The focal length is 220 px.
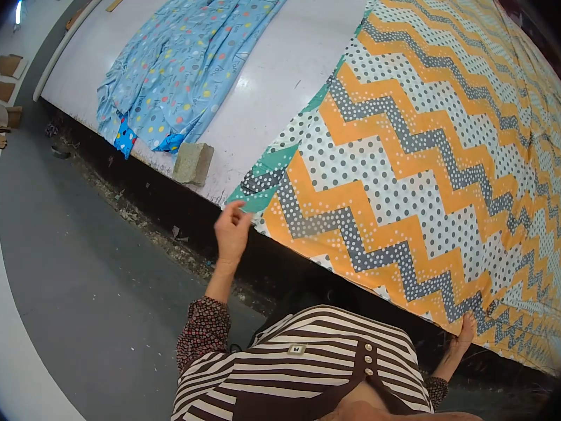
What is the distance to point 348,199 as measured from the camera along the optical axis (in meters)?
0.441

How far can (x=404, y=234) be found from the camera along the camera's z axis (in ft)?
1.367

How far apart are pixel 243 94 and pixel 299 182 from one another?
288 mm

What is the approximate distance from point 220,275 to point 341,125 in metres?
0.409

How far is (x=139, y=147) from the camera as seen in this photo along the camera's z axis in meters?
0.574

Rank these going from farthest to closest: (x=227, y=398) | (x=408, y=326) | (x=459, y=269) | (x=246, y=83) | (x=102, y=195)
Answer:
1. (x=102, y=195)
2. (x=408, y=326)
3. (x=246, y=83)
4. (x=459, y=269)
5. (x=227, y=398)

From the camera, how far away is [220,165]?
521 millimetres

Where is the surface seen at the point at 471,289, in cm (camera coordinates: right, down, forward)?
(52.0, 20.3, 37.5)

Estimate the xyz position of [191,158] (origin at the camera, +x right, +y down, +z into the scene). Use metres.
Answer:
(-0.215, -0.127, 0.479)

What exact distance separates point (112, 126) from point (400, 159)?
3.171 ft

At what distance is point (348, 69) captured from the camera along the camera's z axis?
1.429ft

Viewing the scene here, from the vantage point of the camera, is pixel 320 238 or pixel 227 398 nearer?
pixel 227 398

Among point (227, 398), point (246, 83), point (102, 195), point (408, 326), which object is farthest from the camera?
point (102, 195)

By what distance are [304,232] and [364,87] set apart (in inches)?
14.84

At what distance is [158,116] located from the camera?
0.559m

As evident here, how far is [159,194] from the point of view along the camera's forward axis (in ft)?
4.685

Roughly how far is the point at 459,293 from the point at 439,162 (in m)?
0.337

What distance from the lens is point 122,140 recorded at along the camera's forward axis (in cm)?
59.3

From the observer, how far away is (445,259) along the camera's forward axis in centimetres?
39.5

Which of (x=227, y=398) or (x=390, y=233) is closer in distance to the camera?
(x=227, y=398)

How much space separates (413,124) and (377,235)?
279 mm

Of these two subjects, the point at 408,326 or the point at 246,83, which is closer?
the point at 246,83

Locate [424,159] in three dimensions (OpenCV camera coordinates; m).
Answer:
(0.331, -0.121, 0.405)
